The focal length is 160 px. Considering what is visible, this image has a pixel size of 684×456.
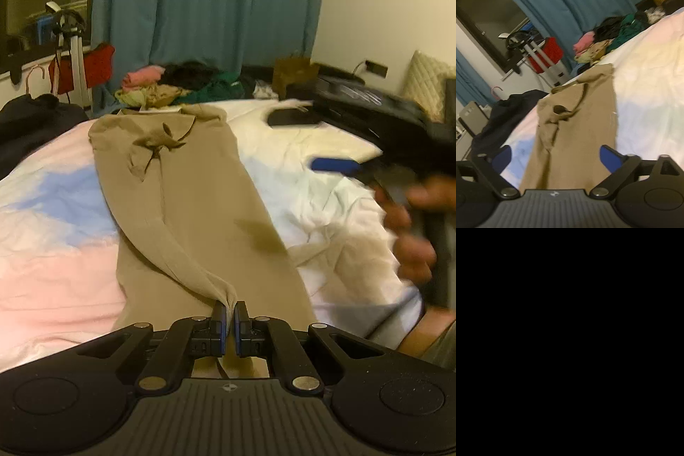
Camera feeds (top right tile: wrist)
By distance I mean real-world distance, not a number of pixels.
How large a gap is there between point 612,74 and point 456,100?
224.4cm

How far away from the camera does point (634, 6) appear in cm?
127.2

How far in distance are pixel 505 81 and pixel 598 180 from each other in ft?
6.203

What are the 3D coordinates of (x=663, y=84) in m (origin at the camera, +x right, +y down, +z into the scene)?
(0.216, -0.065, 0.309)

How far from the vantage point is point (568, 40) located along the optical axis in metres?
1.389

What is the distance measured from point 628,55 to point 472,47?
6.292 feet

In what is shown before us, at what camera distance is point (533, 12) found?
126.5cm

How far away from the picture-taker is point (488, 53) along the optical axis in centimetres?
170.6

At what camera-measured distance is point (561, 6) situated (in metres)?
1.248

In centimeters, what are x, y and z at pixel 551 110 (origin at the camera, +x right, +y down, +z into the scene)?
(-4.9, -0.9, 42.4)

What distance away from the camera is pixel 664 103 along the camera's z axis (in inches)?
10.79

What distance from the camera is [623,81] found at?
409 mm

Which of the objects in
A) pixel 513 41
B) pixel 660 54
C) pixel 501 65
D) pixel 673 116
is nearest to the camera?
pixel 673 116

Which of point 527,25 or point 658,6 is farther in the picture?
point 527,25

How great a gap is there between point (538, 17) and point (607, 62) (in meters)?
1.133

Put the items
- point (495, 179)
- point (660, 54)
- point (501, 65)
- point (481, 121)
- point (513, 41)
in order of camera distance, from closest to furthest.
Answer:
point (495, 179)
point (660, 54)
point (513, 41)
point (481, 121)
point (501, 65)

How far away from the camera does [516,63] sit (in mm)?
1760

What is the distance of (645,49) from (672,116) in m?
0.295

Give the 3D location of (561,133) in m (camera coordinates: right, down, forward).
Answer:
(-0.021, 0.048, 0.393)

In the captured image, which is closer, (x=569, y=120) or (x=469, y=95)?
(x=569, y=120)

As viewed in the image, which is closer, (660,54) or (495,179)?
(495,179)

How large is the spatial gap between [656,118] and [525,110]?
1.809ft

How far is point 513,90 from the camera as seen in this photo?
6.200ft
